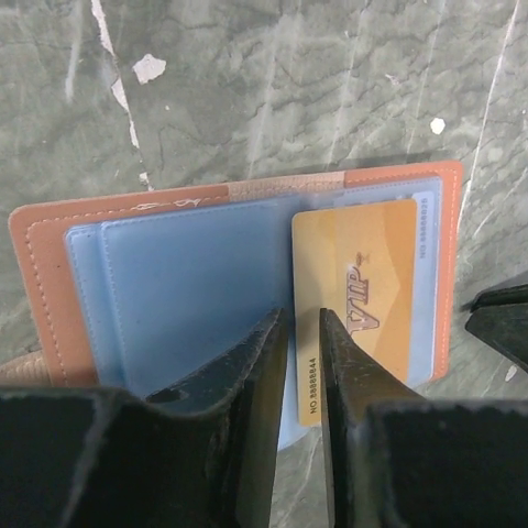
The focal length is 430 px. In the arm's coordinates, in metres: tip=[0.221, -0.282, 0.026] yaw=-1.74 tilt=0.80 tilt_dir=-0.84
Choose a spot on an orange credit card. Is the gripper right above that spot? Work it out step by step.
Orange credit card: pixel (354, 252)
Where the gripper would land: (313, 314)
Offset right in the image ≈ 0.018 m
Offset up in the image ≈ 0.021 m
Image right, in the arm's axes = (cos(yaw), sin(yaw)) = (cos(-1.74), sin(-1.74)) = (-0.168, -0.986)
Image up, in the arm's axes = (-sin(yaw), cos(yaw)) = (0.986, -0.168)
Move = offset right × image right + offset up × image up = 0.018 × (-0.168, -0.986) + 0.021 × (0.986, -0.168) = (0.018, -0.021) m
New position = tip + move = (0.221, -0.282) + (0.018, -0.021) = (0.239, -0.303) m
Length of the move = √(0.018² + (-0.021)²) = 0.028 m
Lined up (within 0.02 m)? 0.028 ≥ 0.02, so no
